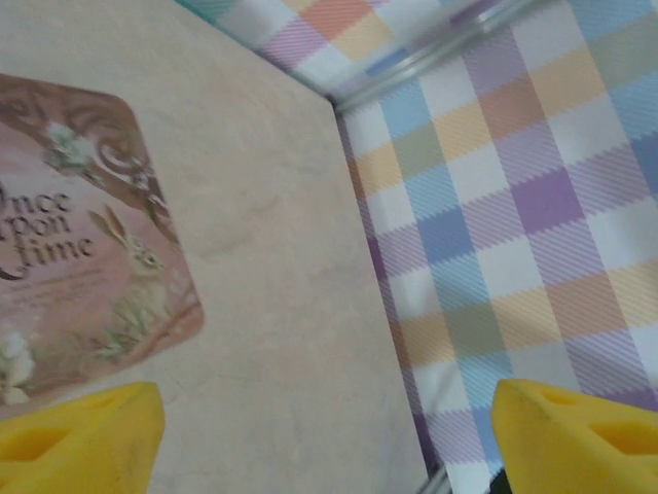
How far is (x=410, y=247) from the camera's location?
0.784m

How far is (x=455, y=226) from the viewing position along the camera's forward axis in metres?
0.739

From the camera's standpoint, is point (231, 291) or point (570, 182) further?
point (570, 182)

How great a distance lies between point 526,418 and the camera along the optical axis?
79 mm

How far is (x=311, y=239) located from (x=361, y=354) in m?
0.190

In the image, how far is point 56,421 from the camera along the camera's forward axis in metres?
0.071

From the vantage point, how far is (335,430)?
0.502 metres

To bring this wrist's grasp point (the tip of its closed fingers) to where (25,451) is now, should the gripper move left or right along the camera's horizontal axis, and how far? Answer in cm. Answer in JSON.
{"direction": "left", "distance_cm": 5.4}

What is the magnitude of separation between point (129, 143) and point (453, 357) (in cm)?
64.2

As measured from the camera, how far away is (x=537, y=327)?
658mm

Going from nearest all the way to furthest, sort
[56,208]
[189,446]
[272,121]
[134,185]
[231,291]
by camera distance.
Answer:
[56,208] → [134,185] → [189,446] → [231,291] → [272,121]

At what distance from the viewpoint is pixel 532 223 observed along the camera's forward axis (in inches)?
26.38

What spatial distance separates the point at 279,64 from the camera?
708 millimetres

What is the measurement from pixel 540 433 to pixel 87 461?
8.0 centimetres

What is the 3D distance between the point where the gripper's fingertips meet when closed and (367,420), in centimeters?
52.0

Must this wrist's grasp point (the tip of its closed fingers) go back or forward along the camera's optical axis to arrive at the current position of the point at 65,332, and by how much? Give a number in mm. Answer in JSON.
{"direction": "forward", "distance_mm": 116}

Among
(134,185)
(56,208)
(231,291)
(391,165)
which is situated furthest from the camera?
(391,165)

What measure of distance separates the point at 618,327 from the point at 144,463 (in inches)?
27.90

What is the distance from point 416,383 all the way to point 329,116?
0.539 metres

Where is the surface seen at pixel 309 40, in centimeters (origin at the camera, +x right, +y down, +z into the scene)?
(-2.2, -34.8, 67.3)

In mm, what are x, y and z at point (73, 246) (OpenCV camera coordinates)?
(-141, -1, 226)

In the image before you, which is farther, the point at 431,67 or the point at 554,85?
the point at 431,67

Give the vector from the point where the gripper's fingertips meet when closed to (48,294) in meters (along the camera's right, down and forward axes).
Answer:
(-0.144, -0.011, 0.115)

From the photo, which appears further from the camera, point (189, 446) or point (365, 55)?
point (365, 55)

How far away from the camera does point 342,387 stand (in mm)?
543

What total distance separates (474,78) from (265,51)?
37.9cm

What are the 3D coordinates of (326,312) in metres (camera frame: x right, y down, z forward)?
(0.005, 0.090, 0.567)
